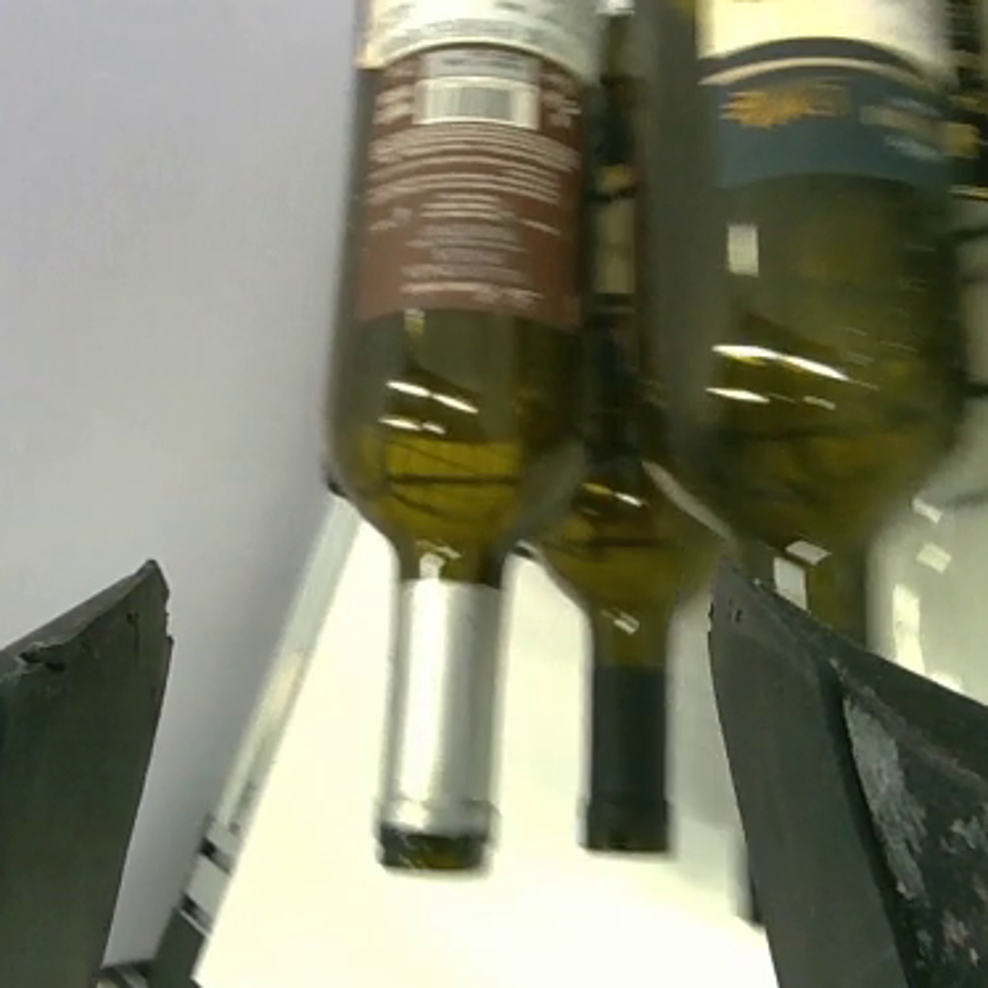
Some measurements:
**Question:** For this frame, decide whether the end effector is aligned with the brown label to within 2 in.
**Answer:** Yep

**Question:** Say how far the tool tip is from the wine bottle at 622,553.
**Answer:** Approximately 7.6 in

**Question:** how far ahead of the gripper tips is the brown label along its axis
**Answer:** Approximately 6.0 in

